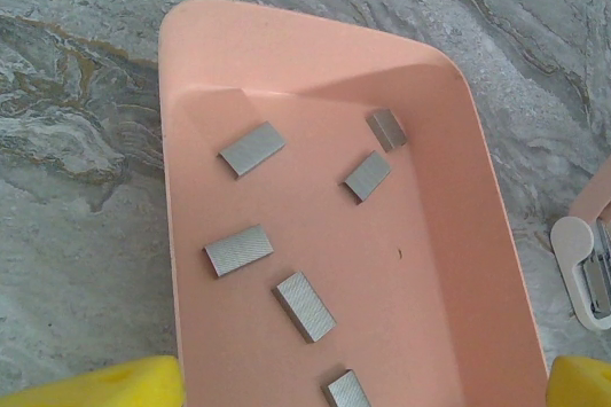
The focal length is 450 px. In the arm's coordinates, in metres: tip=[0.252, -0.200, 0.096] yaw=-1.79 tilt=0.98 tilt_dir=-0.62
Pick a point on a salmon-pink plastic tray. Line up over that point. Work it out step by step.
Salmon-pink plastic tray: at (413, 266)
Where the gripper would land: (251, 394)
Offset right in the picture ~ 0.070 m
Offset up in the picture ~ 0.057 m
Picture right, in the arm's axes = (cos(yaw), sin(yaw)) = (cos(-1.79), sin(-1.79)) = (-0.217, -0.976)
Picture up, in the arm's axes = (-sin(yaw), cos(yaw)) = (0.976, -0.217)
Move = offset right * picture right + offset up * picture up = 0.070 * (-0.217, -0.976) + 0.057 * (0.976, -0.217) = (0.040, -0.081) m
Target = tip + move = (0.252, -0.200) + (0.040, -0.081) = (0.292, -0.281) m
Length of the move = sqrt(0.040**2 + (-0.081)**2) = 0.090 m
Lined up before moving (within 0.02 m)? 0.090 >= 0.02, so no
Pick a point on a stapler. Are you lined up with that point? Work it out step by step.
Stapler: at (584, 235)
Where the gripper would land: (251, 394)
Offset right in the picture ~ 0.172 m
Offset up in the picture ~ 0.084 m
Picture right, in the arm's axes = (cos(yaw), sin(yaw)) = (cos(-1.79), sin(-1.79)) = (-0.217, -0.976)
Picture up, in the arm's axes = (-sin(yaw), cos(yaw)) = (0.976, -0.217)
Move = offset right * picture right + offset up * picture up = 0.172 * (-0.217, -0.976) + 0.084 * (0.976, -0.217) = (0.045, -0.186) m
Target = tip + move = (0.252, -0.200) + (0.045, -0.186) = (0.297, -0.386) m
Length of the move = sqrt(0.045**2 + (-0.186)**2) = 0.191 m
Lined up (within 0.02 m)? 0.191 >= 0.02, so no
